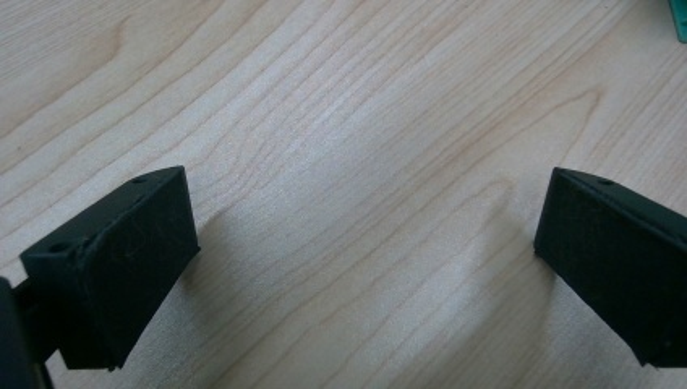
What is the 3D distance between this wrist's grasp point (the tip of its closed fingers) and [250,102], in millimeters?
42

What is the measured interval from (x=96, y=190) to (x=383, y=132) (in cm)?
8.5

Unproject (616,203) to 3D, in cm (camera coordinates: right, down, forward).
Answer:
(5.2, 0.2, 6.6)

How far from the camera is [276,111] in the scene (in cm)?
11.1

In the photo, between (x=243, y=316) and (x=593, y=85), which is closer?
(x=243, y=316)

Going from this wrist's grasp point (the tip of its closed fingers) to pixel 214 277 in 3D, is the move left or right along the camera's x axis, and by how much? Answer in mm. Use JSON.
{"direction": "left", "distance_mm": 38}

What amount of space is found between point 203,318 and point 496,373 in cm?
7.3

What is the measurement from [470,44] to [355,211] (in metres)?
0.074

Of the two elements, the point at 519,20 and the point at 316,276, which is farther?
the point at 519,20

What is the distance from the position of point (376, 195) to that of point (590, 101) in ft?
0.257

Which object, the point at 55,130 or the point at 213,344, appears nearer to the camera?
the point at 213,344

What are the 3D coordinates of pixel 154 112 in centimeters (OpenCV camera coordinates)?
(-5.9, -2.6, 11.0)

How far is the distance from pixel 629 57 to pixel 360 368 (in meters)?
0.135

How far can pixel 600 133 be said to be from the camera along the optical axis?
109 millimetres

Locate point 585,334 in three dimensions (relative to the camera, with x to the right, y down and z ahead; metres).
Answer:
(0.061, 0.035, 0.087)

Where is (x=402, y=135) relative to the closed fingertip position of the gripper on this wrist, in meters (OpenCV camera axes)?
(0.013, -0.014, 0.000)

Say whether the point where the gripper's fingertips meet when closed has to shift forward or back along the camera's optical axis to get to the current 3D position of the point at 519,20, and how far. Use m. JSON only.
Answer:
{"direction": "forward", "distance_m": 0.019}

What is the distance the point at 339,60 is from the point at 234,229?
6.6cm

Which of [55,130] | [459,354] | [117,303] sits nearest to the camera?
[117,303]

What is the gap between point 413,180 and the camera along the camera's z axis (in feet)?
0.336

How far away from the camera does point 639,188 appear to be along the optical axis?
4.02 inches

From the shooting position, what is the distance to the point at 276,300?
9.0 centimetres

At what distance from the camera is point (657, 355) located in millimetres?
60

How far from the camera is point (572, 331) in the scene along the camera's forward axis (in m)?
0.087

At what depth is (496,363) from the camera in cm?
8.5

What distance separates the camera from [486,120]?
0.363 feet

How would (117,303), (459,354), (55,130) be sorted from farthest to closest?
(55,130) > (459,354) > (117,303)
